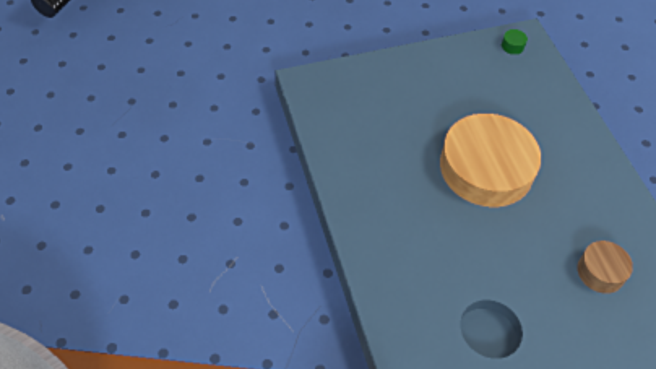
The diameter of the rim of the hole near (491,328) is 2.4 cm.
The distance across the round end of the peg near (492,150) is 4.1 cm.
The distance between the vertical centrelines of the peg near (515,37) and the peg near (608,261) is 12.6 cm.
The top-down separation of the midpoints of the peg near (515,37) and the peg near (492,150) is 7.8 cm.
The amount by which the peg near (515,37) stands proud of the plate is 0.7 cm.
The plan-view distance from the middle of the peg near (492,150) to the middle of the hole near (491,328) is 7.6 cm.
